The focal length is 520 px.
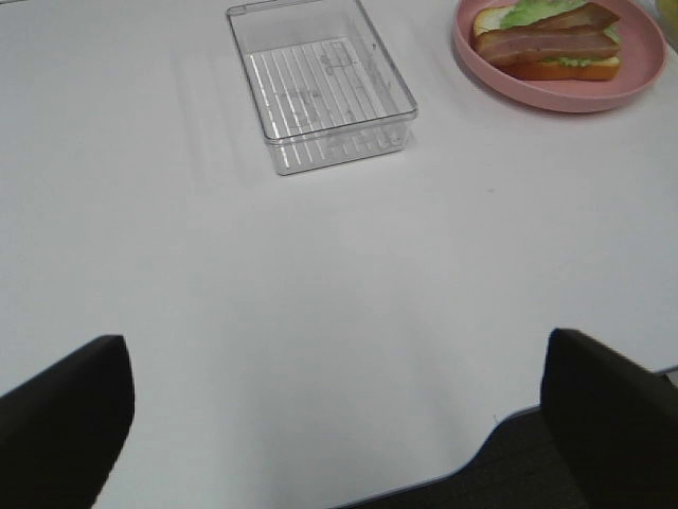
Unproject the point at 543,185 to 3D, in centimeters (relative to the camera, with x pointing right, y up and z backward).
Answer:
(17.9, 4.0, -45.6)

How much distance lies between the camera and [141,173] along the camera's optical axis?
457 mm

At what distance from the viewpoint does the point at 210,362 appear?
1.185ft

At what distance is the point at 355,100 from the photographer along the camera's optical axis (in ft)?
1.686

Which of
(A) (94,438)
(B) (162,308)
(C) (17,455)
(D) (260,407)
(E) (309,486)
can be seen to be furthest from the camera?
(B) (162,308)

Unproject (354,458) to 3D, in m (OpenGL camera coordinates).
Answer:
(0.011, -0.141, -0.327)

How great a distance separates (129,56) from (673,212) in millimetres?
532

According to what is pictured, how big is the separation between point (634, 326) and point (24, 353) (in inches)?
16.91

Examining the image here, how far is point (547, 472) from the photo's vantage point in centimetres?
32.7

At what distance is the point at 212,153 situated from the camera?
18.58 inches

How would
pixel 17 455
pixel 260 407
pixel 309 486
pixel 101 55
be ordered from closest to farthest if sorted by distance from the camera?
pixel 17 455 < pixel 309 486 < pixel 260 407 < pixel 101 55

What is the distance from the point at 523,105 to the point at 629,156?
105 millimetres

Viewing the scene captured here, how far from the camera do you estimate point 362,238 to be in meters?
0.422

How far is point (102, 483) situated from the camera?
10.6cm

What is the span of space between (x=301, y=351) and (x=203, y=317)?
3.00 inches

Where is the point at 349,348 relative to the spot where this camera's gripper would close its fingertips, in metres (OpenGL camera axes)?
(0.009, -0.051, -0.247)

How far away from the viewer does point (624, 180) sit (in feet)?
1.505

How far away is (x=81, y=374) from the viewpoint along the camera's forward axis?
0.098 metres

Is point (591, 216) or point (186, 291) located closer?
point (186, 291)

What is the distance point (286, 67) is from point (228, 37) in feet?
0.263

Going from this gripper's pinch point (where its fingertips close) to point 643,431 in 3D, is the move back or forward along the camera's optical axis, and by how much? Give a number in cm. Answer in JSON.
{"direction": "back", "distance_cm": 3.4}

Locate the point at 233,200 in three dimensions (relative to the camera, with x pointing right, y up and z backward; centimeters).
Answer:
(-8.7, 2.6, -44.2)

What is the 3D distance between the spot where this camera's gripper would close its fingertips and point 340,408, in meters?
0.238

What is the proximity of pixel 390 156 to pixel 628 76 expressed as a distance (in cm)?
25.9

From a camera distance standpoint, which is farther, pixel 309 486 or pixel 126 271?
pixel 126 271

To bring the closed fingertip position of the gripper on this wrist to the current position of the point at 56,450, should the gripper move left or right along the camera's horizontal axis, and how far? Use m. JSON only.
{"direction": "left", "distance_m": 0.048}

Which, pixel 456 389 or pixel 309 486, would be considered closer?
pixel 309 486
